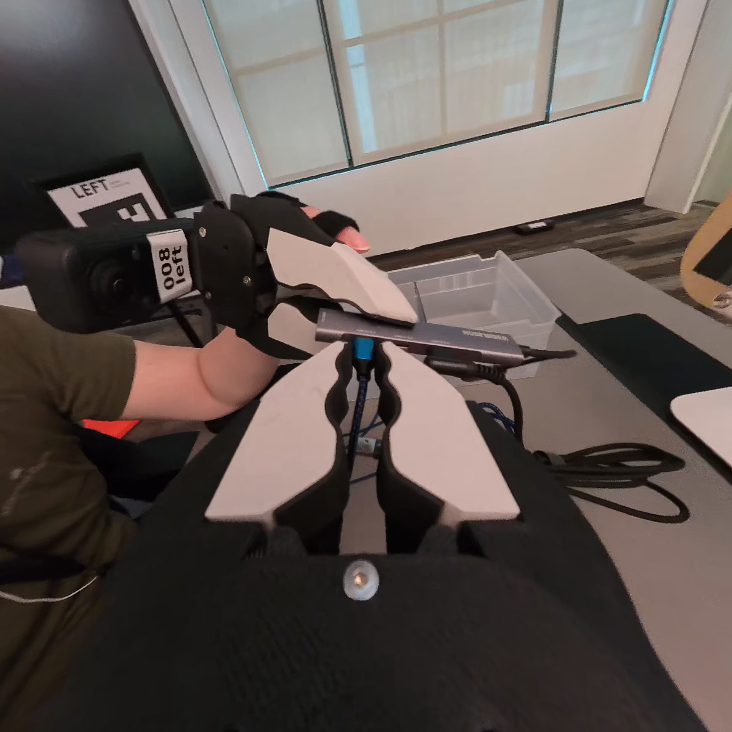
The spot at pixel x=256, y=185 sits 246.8 cm from the camera.
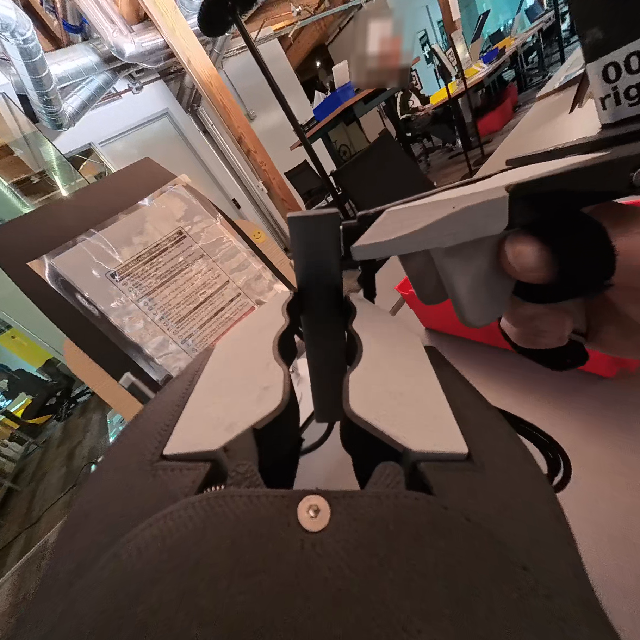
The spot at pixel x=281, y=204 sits 304.7 cm from the camera.
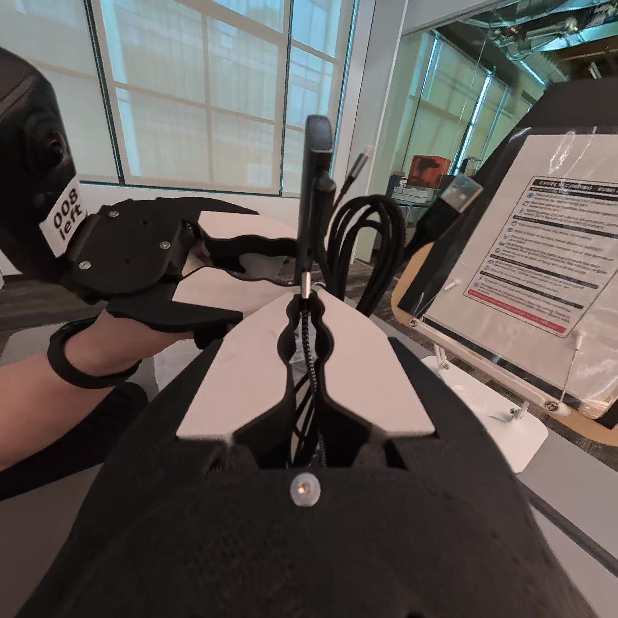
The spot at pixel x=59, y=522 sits 26.3 cm from the camera.
